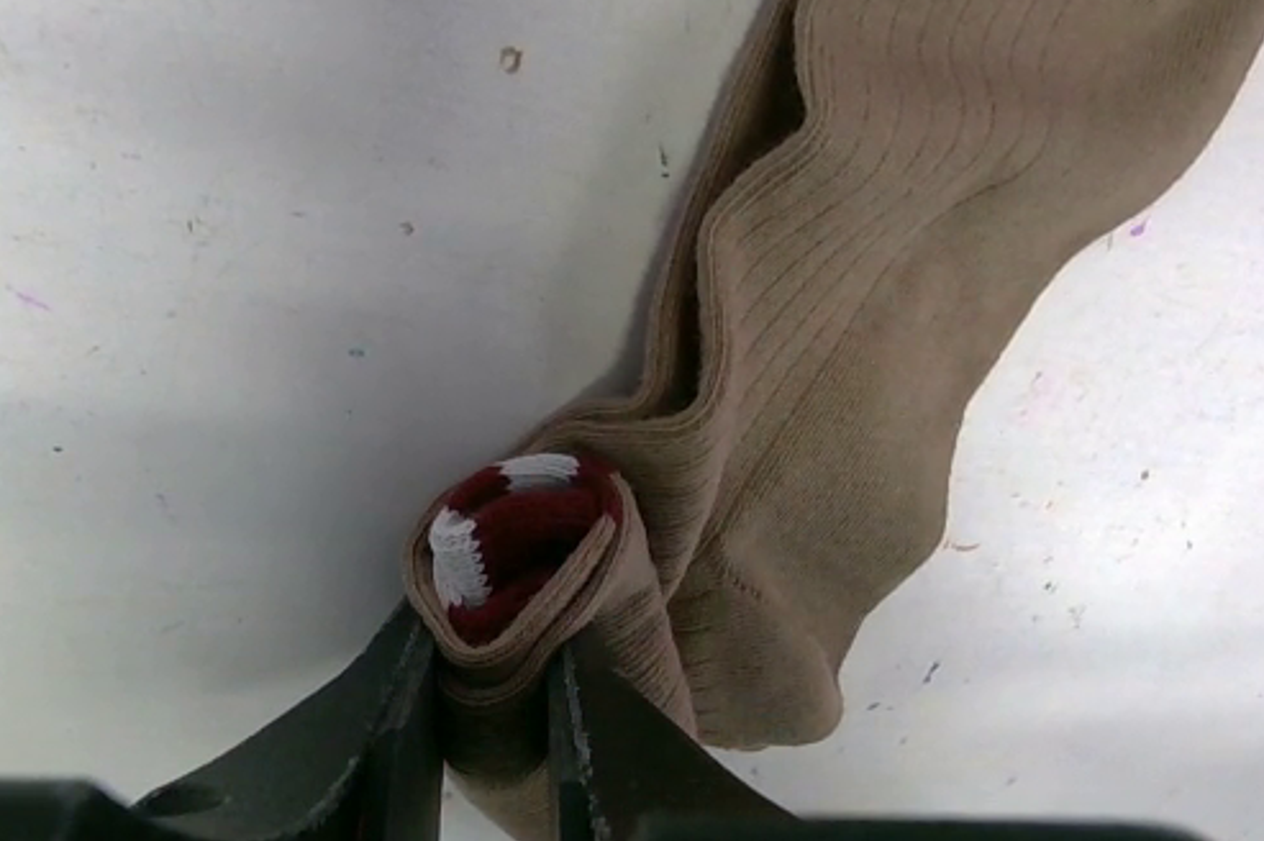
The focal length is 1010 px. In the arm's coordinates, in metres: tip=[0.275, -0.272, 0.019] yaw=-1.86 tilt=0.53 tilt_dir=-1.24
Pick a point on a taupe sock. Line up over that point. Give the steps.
Taupe sock: at (988, 62)
Going straight down, the gripper lands at: (474, 575)
Gap right in the picture ≈ 0.071 m
Gap up in the picture ≈ 0.072 m
Picture right, in the arm's axes = (cos(yaw), sin(yaw)) = (cos(-1.86), sin(-1.86)) = (-0.285, -0.958)
Picture up, in the arm's axes = (-sin(yaw), cos(yaw)) = (0.958, -0.285)
Move = gap right × picture right + gap up × picture up = 0.071 × (-0.285, -0.958) + 0.072 × (0.958, -0.285) = (0.049, -0.089) m
Target = tip + move = (0.275, -0.272) + (0.049, -0.089) = (0.324, -0.361) m
Length of the move = √(0.049² + (-0.089)²) = 0.102 m
Lined up already (within 0.02 m)? 0.102 ≥ 0.02, so no
